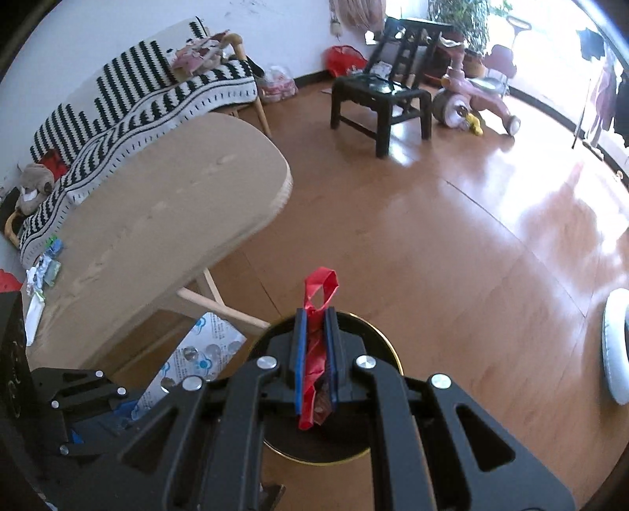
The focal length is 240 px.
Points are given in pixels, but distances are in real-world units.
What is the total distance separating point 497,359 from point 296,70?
2.272 metres

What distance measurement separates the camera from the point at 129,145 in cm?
73.7

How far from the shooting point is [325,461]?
0.855 feet

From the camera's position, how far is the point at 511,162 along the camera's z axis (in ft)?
2.974

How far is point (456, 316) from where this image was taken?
23.13 inches

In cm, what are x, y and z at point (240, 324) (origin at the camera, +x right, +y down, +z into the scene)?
(-16.0, 14.3, 49.1)

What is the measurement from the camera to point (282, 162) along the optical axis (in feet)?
0.971

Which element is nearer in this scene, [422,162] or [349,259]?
[349,259]

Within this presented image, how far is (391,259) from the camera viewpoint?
28.27 inches

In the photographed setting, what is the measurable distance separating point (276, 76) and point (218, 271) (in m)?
1.606

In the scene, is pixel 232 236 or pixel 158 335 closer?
pixel 232 236

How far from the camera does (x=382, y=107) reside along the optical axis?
2.698 feet

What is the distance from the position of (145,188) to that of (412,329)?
2.294 ft

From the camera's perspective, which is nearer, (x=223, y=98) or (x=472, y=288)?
(x=472, y=288)

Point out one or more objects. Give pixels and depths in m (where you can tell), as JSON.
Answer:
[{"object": "blister pack", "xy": [201, 354], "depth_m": 0.154}, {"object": "black stool", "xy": [377, 106], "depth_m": 0.841}, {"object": "striped sofa", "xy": [149, 98], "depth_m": 0.950}, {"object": "crumpled red wrapper", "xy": [320, 289]}, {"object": "pink tricycle", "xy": [480, 98], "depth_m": 0.988}]

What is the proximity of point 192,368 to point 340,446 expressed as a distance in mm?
297

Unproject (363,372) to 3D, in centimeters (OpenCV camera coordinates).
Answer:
(1.6, 3.8, 7.4)

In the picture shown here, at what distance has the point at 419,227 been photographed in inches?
30.22
